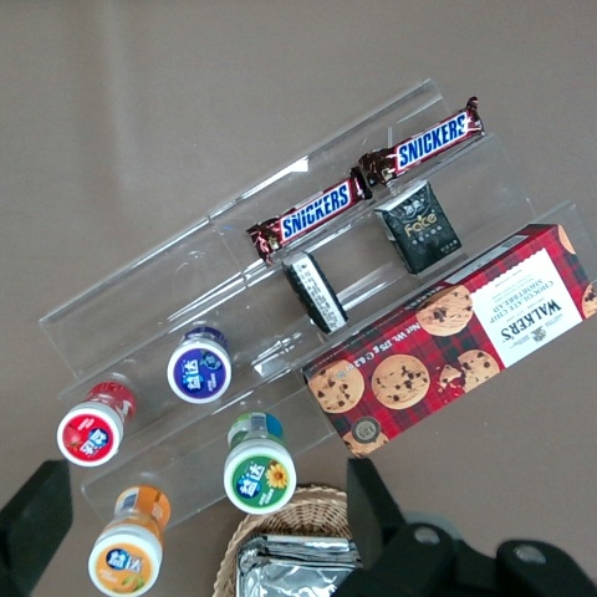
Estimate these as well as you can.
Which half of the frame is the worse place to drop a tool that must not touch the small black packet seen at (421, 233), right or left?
right
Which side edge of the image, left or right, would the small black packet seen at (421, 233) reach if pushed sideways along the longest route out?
left
